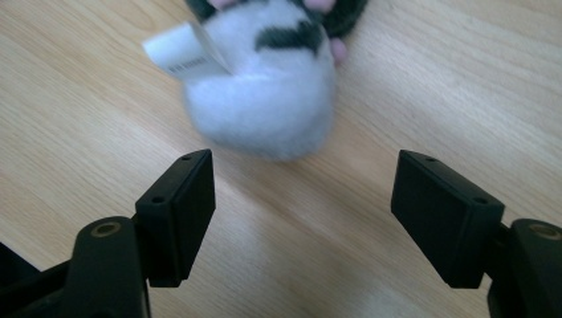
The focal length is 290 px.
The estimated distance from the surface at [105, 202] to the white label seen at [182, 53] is 10.4 centimetres.
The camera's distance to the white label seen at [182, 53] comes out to 7.1 centimetres.
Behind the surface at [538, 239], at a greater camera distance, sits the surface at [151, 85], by 7.7 centimetres.
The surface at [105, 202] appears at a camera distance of 14.0 centimetres.
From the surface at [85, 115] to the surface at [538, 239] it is 17.5 centimetres.
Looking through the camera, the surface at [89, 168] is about 14.1 centimetres away.
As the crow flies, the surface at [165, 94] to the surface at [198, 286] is 9.3 centimetres.
